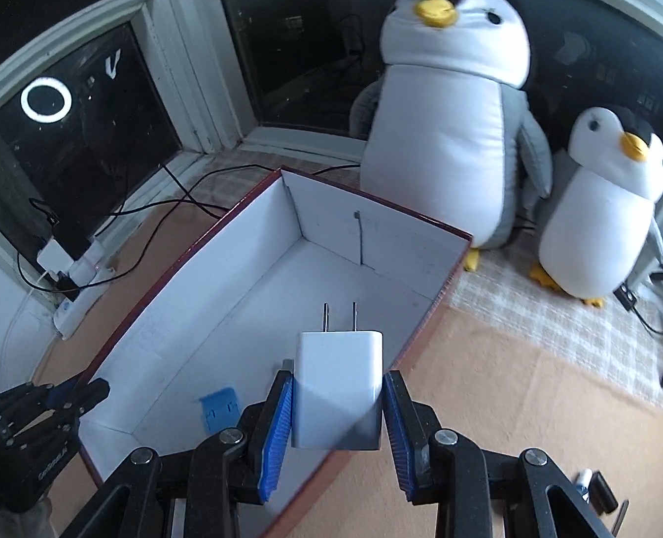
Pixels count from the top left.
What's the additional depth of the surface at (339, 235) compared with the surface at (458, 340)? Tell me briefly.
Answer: Around 4.9 centimeters, I think.
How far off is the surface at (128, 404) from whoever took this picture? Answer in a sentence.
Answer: I'd say 22.4 centimeters.
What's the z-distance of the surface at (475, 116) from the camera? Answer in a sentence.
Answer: The camera is 20.3 centimeters from the surface at (475, 116).
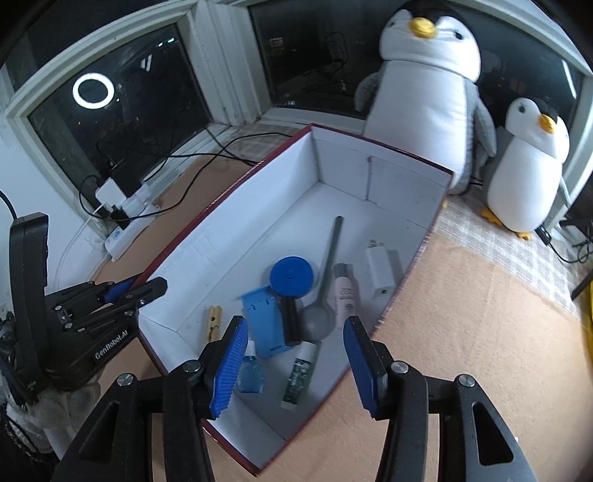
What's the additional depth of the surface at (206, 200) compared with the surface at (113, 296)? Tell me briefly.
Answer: Around 22.2 centimeters, I think.
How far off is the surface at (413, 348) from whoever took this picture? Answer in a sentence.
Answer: I'd say 20.3 centimeters.
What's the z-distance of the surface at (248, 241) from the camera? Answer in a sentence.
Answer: The camera is 29.3 centimeters from the surface at (248, 241).
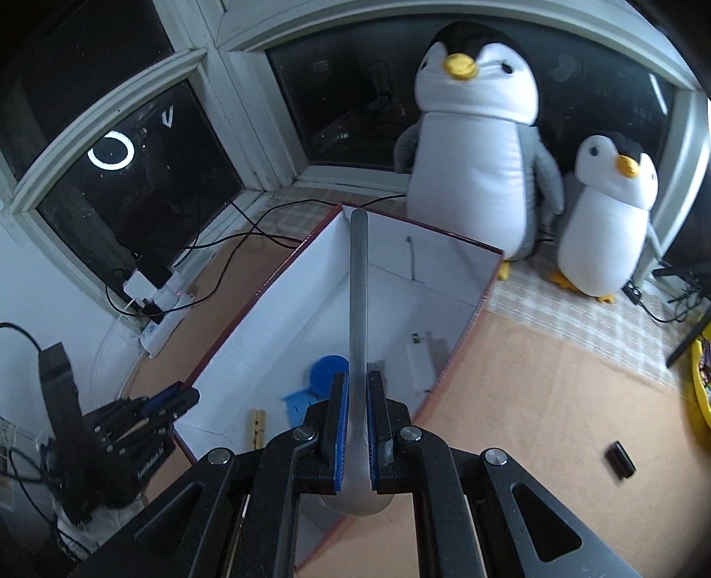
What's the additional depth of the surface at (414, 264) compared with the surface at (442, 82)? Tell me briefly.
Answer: Around 13.1 centimeters, I think.
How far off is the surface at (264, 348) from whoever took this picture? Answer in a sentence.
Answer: I'd say 29.4 centimeters.
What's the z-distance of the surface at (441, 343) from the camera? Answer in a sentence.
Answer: The camera is 29.0 centimeters from the surface at (441, 343).
